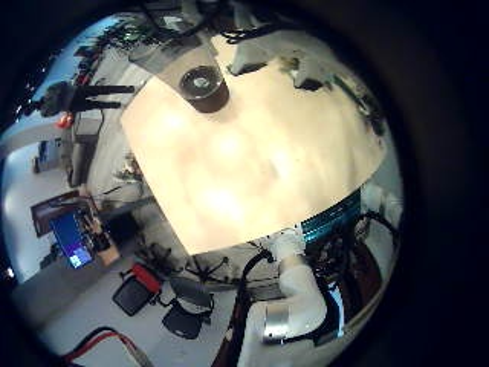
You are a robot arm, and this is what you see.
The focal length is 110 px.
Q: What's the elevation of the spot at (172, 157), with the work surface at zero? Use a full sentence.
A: The spot at (172, 157) is 0mm above the work surface.
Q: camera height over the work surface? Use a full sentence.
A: The camera is 341mm above the work surface.
